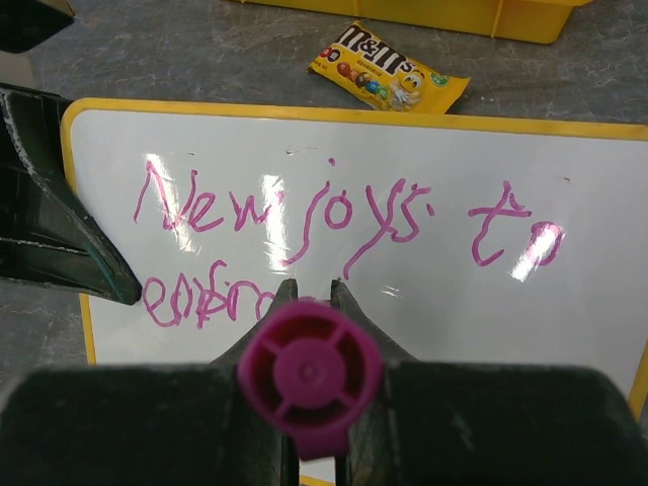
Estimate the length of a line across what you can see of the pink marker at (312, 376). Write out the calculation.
True size ≈ 1.8 cm
Edge pixels: (277, 428), (351, 321)
Size in pixels = √((351 - 277)² + (428 - 321)²) = 130 px
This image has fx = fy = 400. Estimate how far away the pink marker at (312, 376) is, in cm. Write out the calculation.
Distance from the camera = focal length · true size / size in pixels = 400 · 1.8 / 130 = 5.5 cm
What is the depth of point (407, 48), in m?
0.357
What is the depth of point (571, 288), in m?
0.163
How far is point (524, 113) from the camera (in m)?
0.315
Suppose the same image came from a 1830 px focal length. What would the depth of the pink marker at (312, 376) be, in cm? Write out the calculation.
Distance from the camera = focal length · true size / size in pixels = 1830 · 1.8 / 130 = 25.3 cm
